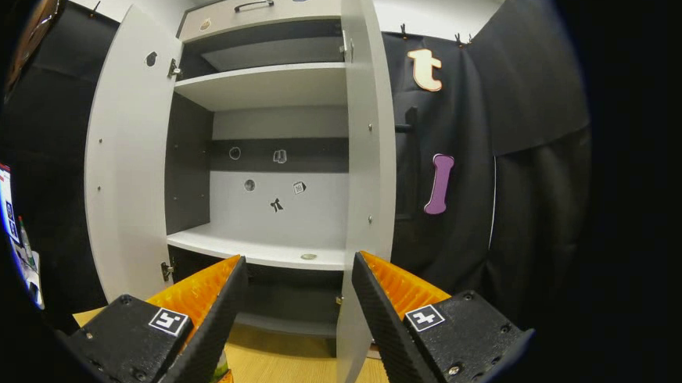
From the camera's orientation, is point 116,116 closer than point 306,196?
Yes

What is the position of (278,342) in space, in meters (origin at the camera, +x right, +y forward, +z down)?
(-0.128, 0.464, 0.449)

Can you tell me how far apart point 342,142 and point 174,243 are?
0.60 m

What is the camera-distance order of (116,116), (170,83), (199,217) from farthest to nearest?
1. (199,217)
2. (170,83)
3. (116,116)

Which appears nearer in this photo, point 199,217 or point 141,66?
point 141,66

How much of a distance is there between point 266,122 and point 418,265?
2.901 feet

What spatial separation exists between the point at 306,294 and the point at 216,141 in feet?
2.19

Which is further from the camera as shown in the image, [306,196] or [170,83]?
[306,196]

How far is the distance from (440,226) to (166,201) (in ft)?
3.25

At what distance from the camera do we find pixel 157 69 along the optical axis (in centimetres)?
37.3

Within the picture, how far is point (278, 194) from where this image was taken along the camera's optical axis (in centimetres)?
75.5

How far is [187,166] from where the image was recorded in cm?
61.1

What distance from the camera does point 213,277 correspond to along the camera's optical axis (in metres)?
0.11

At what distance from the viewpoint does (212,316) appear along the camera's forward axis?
7.6cm

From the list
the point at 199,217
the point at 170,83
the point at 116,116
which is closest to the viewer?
the point at 116,116

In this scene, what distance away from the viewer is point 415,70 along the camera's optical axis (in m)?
0.85

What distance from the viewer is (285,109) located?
0.72m

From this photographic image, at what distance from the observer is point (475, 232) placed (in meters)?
0.91

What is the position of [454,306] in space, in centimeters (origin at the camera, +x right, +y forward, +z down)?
(5.3, 8.0, 5.7)

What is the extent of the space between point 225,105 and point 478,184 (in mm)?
1048

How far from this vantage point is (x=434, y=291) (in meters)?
0.10

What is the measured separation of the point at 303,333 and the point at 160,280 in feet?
1.38

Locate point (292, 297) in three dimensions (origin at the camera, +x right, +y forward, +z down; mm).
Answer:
(-120, 603, 347)
